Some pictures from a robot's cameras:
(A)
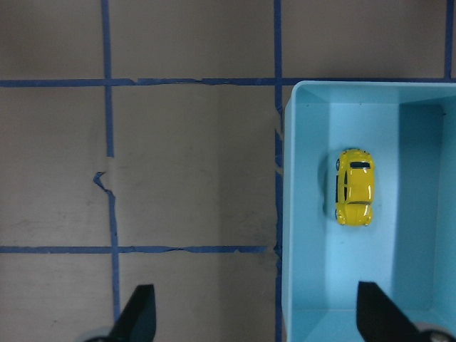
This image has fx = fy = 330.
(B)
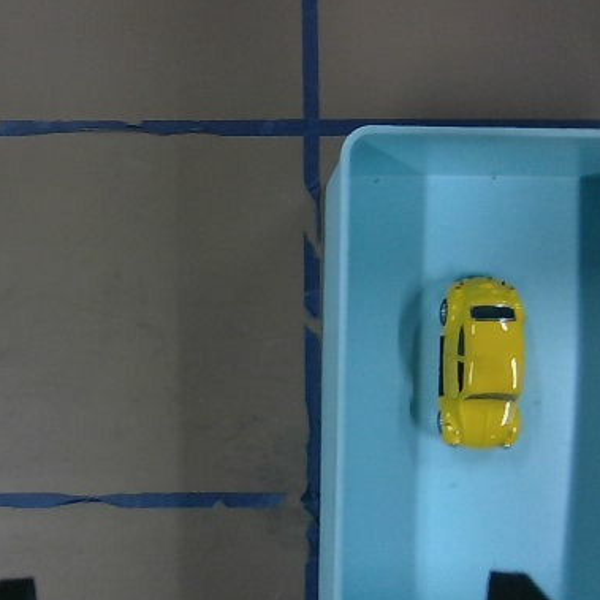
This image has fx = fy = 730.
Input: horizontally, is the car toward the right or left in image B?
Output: right
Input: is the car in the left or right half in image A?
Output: right
